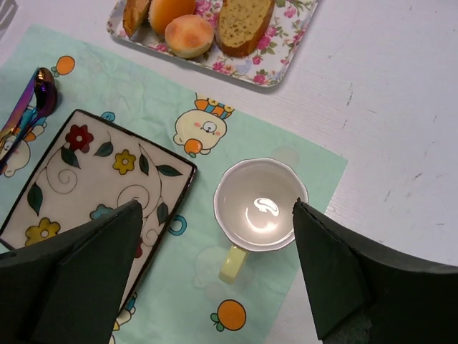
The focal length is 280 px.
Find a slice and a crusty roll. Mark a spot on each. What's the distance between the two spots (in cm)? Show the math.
Slice: pixel (244, 21), depth ≈ 38.8 cm
Crusty roll: pixel (189, 34), depth ≈ 37.3 cm
Offset in the image plane ≈ 7.8 cm
Depth offset = 38.8 - 37.3 = 1.5 cm
Straight-line distance = √(offset in the image plane² + depth offset²) = √(7.8² + 1.5²) = 7.9 cm
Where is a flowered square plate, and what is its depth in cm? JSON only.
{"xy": [97, 166], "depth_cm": 38.8}
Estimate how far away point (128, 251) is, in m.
0.127
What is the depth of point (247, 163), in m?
0.253
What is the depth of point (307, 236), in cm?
12.4
